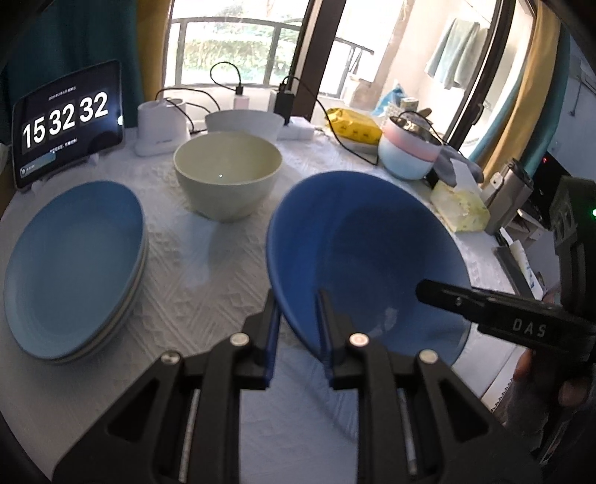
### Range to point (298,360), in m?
About 0.16 m

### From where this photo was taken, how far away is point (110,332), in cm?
About 11 cm

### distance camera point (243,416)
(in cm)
About 13 cm

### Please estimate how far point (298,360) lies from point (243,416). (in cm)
About 6 cm

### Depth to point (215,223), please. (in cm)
About 24 cm

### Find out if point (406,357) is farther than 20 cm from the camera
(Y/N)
N

